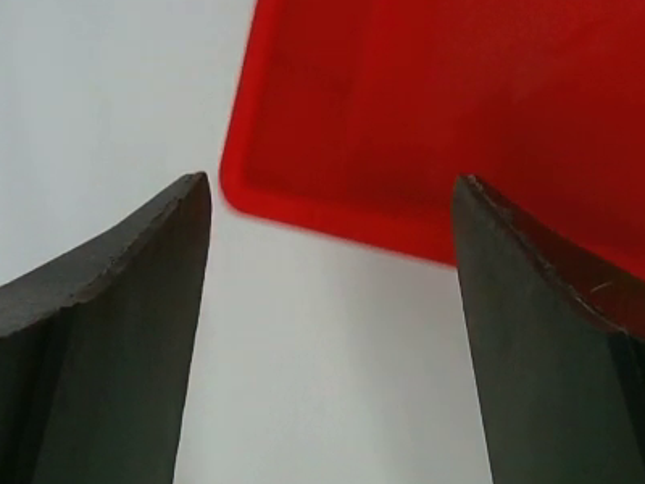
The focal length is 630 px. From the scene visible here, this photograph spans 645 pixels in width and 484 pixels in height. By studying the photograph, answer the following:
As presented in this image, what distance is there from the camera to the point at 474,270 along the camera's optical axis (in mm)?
122

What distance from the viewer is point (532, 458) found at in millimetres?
94

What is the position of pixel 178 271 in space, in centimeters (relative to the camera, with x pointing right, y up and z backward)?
(-2.5, -0.5, -11.2)

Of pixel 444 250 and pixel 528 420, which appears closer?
pixel 528 420

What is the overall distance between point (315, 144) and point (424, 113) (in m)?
0.058

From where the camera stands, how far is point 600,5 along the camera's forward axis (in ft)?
0.877

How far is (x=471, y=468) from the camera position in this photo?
0.995ft

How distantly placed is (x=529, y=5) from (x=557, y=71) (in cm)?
3.6

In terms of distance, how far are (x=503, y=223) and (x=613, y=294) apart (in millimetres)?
29

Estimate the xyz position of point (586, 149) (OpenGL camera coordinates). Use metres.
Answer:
(0.113, 0.040, -0.267)

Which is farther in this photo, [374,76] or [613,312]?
[374,76]

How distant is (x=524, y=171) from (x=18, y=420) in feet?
0.828

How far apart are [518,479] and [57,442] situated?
0.227ft

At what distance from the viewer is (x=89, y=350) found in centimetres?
7.9

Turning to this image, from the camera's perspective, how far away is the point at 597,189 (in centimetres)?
26.3

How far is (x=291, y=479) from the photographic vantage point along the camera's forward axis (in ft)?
1.160

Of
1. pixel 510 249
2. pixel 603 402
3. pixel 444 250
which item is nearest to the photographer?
pixel 603 402

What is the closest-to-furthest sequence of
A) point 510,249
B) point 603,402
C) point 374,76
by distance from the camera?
point 603,402 < point 510,249 < point 374,76

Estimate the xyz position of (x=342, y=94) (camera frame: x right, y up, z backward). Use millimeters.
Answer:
(11, 78, -327)

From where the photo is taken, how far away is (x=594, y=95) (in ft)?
0.872

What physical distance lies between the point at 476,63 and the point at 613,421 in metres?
0.258

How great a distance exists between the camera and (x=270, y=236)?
15.59 inches

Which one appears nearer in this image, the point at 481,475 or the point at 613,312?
the point at 613,312
